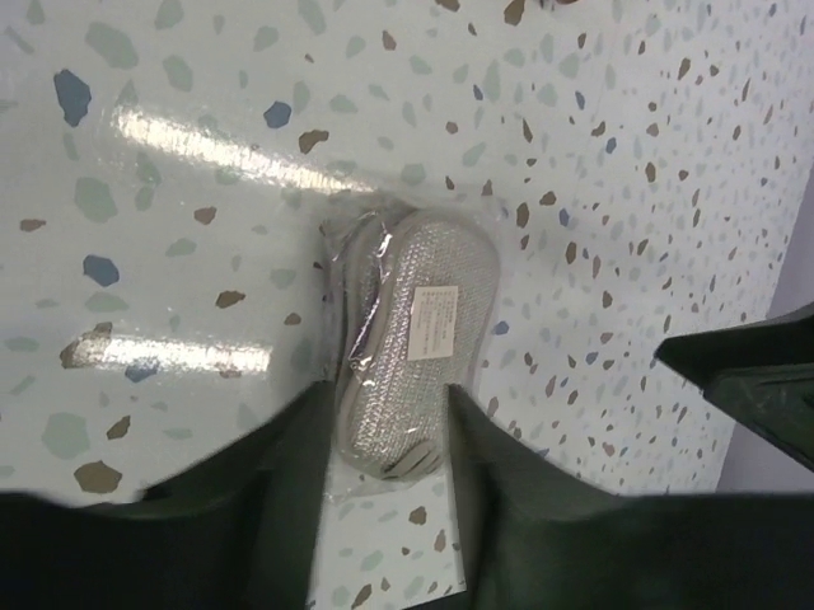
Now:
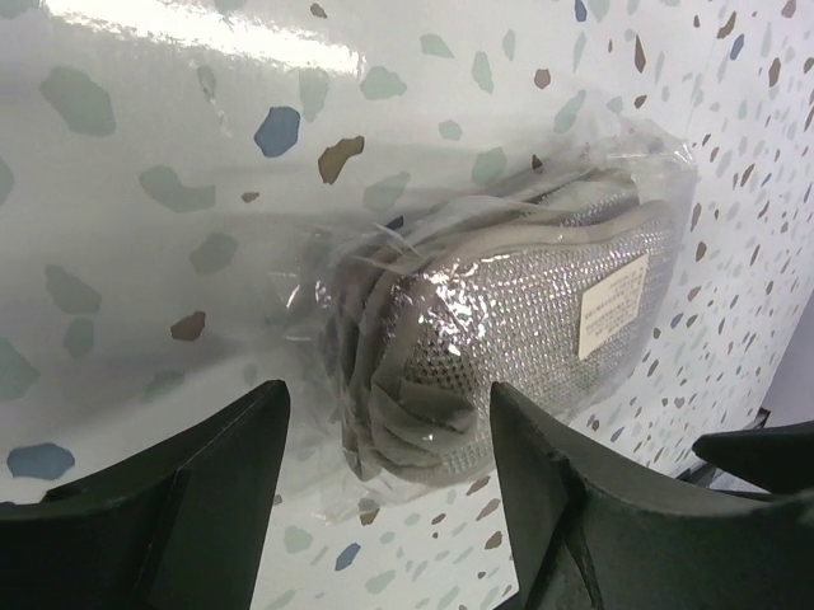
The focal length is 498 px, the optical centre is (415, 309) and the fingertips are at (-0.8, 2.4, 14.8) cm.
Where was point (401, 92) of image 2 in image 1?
[355, 111]
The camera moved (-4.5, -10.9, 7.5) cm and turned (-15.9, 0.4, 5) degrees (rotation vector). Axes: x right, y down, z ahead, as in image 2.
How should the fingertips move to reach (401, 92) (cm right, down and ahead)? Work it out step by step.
Match in image 1: (355, 111)
Lens distortion: small
Without the rotation = (355, 111) rotated by (15.9, -0.4, -5) degrees = (314, -67)
Disparity in y = -67 - 92 = -159 px
Pixels from centre = -67 - 309 = -376 px
Depth = (focal length * move down - pixels from centre * move ahead) / disparity = (498 * (-10.9) - (-376) * 7.5) / (-159) = (-5428.2 - (-2820)) / (-159) = -2608.2 / (-159) = 16.4 cm
Right of the camera = (x - centre x) * depth / focal length = (401 - 415) * 16.4 / 498 = -0.5 cm
Down from the camera = (y - centre y) * depth / focal length = (92 - 309) * 16.4 / 498 = -7.1 cm
From the fingertips = (right, down, depth) - fingertips = (-0.5, -7.1, 16.4) - (-0.8, 2.4, 14.8) = (0.3, -9.5, 1.6) cm
Between the fingers? no
